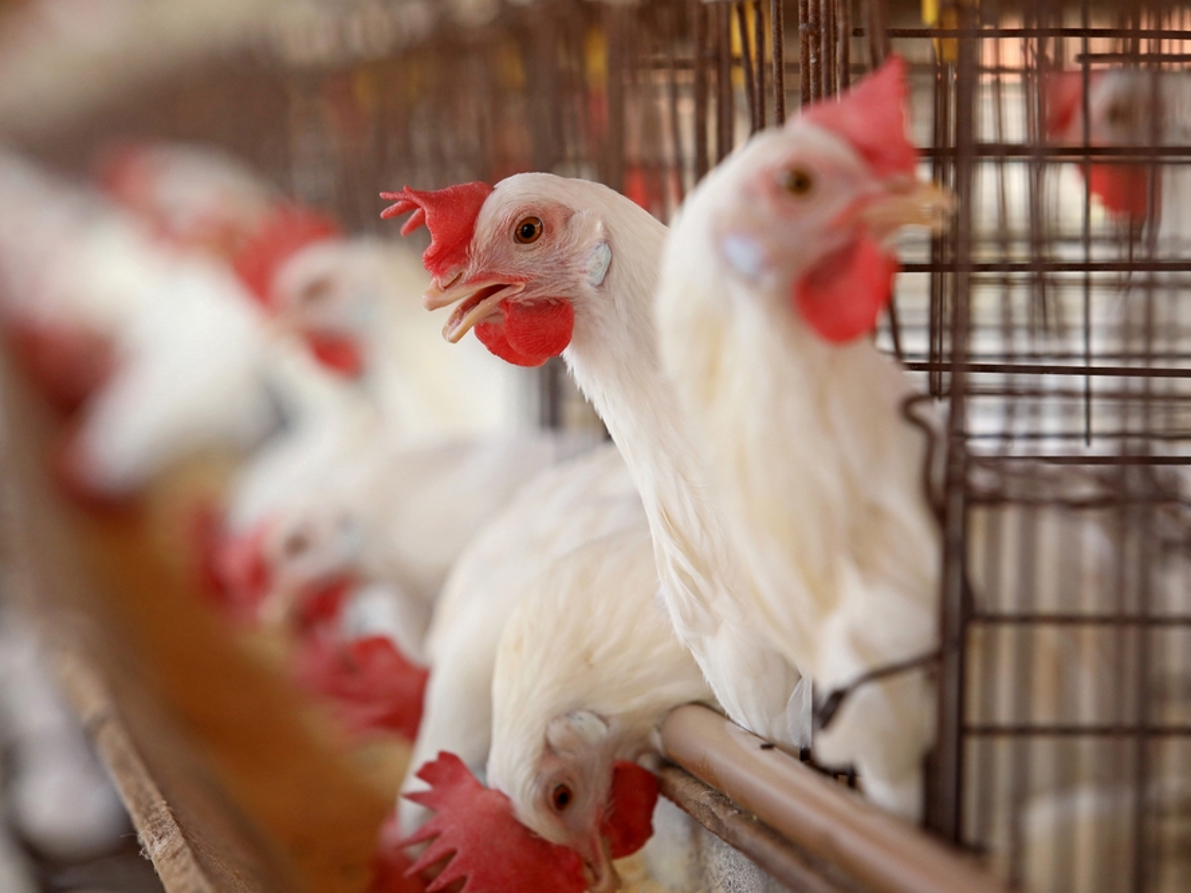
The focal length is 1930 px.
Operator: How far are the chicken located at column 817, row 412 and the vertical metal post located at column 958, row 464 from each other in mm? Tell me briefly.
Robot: 60 mm
